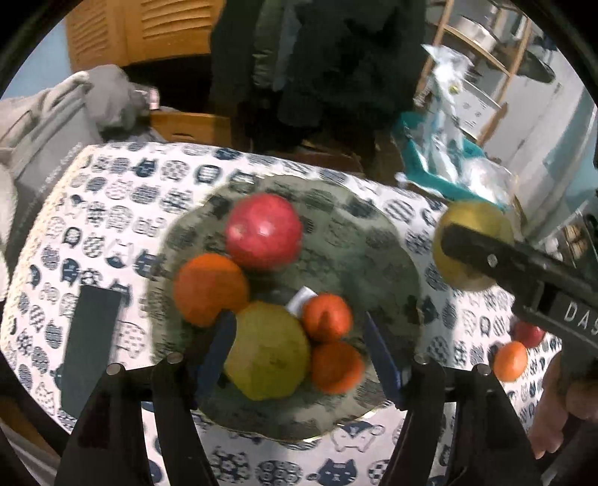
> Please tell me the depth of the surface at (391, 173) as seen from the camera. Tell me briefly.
Close to 49.5 cm.
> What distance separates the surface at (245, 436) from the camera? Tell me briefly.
Maybe 15.5 cm.
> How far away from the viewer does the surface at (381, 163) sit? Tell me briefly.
Approximately 55.4 cm.
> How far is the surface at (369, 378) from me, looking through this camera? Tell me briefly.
I'd estimate 19.1 cm.
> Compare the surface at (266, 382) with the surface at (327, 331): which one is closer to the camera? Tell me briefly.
The surface at (266, 382) is closer to the camera.
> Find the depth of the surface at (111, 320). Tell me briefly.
Approximately 17.6 cm.
